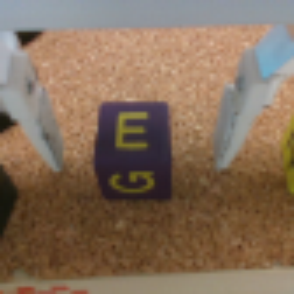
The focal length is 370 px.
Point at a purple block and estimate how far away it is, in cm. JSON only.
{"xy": [134, 152], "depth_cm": 16.2}
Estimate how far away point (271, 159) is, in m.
0.195
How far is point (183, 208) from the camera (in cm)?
18.0
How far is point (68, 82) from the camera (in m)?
0.233
